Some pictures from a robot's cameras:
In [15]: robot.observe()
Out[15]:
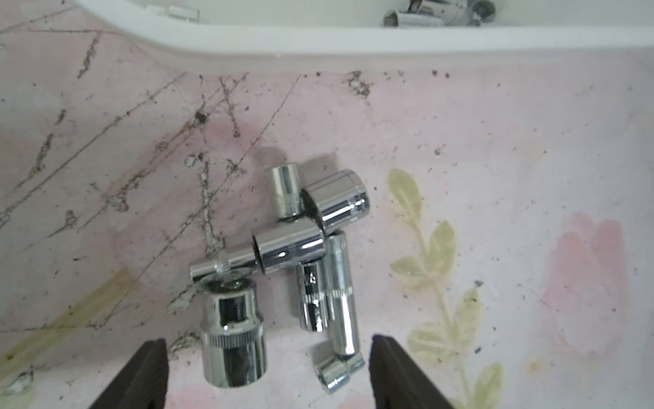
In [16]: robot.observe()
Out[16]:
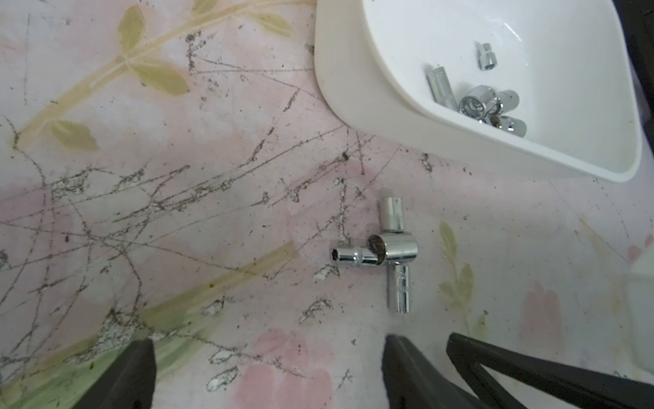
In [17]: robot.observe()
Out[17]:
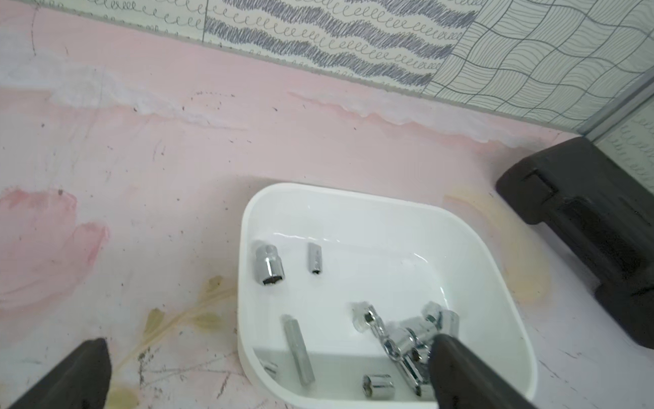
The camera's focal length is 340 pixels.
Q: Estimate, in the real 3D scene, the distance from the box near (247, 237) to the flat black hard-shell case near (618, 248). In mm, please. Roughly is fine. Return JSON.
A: {"result_mm": 474}
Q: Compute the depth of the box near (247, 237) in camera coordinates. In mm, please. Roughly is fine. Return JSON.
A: {"result_mm": 266}
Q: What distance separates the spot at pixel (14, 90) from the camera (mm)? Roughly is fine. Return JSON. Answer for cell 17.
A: {"result_mm": 312}
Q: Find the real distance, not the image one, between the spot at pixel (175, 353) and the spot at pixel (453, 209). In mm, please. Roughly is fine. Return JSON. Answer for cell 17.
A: {"result_mm": 376}
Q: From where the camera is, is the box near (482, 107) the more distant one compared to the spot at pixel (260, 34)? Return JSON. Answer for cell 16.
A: {"result": true}
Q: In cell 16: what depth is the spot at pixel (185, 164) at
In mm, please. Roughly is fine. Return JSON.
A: {"result_mm": 159}
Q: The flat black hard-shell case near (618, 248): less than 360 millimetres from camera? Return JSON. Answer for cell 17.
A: {"result": false}
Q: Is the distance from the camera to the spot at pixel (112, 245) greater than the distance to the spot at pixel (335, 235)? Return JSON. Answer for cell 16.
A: {"result": false}
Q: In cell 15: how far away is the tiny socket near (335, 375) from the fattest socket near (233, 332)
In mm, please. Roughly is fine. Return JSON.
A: {"result_mm": 49}
